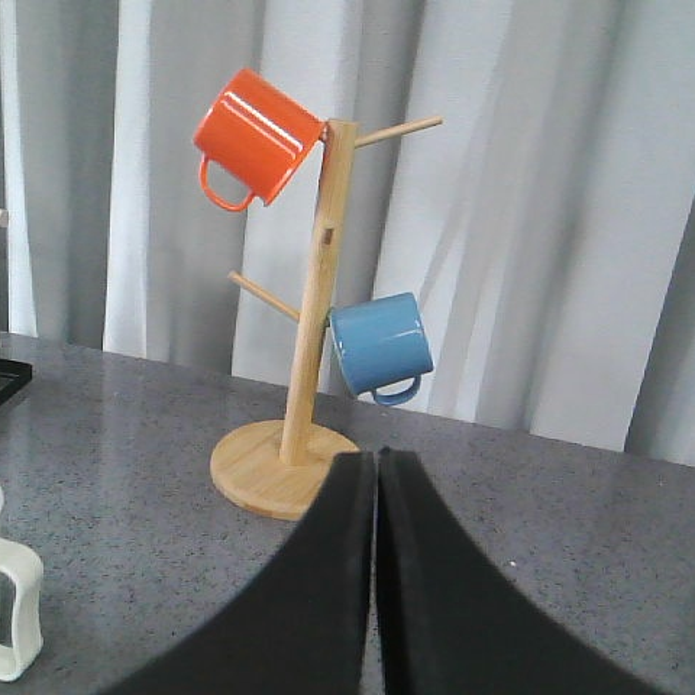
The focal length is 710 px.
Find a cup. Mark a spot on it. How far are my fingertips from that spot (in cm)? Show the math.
Where the fingertips would meet: pixel (391, 526), depth ≈ 11.7 cm
Cup: pixel (254, 131), depth ≈ 46.9 cm
Ahead = object depth − fingertip depth = 46.9 − 11.7 = 35.2 cm
Right of the fingertips ≈ -8.1 cm
Down from the fingertips ≈ -16.3 cm
Total distance = √(ahead² + right² + down²) = √(35.2² + (-8.1)² + (-16.3)²) = 39.6 cm
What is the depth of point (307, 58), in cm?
61.0
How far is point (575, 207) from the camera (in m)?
0.66
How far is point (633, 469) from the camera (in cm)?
69.9
